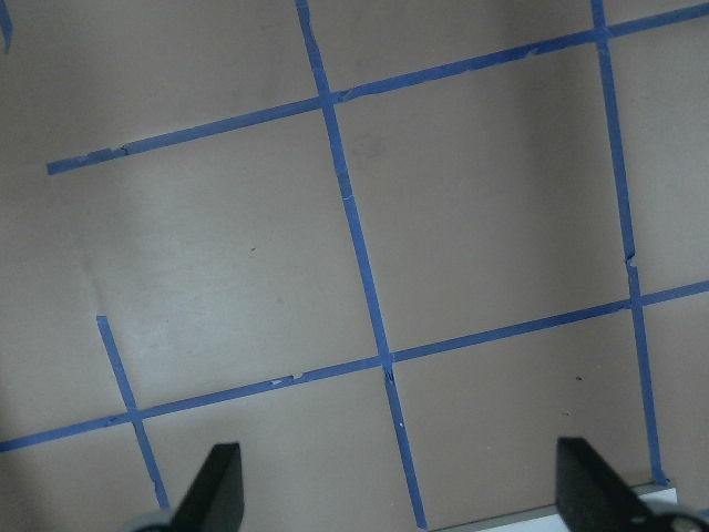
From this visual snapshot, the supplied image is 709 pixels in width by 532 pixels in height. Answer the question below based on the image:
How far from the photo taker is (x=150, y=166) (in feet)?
1.46

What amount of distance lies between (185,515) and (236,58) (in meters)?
0.40

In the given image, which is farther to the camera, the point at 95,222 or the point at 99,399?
the point at 99,399

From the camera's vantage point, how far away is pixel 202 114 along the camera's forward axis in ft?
1.44

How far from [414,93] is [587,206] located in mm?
184

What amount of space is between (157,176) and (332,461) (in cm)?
31.4

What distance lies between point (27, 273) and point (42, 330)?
55 millimetres

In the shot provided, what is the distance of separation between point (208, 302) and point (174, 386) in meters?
0.09

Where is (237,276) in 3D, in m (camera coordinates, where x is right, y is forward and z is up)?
(-0.112, 0.465, -0.013)

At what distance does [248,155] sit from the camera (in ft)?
1.46

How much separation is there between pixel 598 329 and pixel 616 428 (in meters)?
0.10

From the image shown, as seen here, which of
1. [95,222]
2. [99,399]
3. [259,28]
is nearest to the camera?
[259,28]

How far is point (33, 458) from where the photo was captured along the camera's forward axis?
49.7 centimetres

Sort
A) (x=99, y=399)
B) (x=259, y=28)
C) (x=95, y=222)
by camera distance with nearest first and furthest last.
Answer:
(x=259, y=28), (x=95, y=222), (x=99, y=399)

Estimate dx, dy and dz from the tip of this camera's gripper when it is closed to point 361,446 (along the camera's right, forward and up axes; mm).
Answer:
(-10, 340, -119)

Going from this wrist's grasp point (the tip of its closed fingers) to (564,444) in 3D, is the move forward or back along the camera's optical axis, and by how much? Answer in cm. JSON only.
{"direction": "back", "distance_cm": 2.0}

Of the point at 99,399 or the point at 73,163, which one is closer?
the point at 73,163

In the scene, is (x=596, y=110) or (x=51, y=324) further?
(x=51, y=324)

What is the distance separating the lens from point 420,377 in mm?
487

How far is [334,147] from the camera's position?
17.51 inches

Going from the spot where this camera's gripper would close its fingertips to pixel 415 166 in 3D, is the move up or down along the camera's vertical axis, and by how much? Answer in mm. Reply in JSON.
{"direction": "up", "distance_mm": 144}

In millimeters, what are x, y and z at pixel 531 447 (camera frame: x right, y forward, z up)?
(167, 503, -181)

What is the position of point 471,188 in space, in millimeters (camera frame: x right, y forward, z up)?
(98, 453, 65)

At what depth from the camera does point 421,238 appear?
46.1cm

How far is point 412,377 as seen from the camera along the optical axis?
0.49 metres

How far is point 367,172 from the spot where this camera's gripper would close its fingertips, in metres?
0.32

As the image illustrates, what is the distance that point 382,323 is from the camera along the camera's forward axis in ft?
1.56
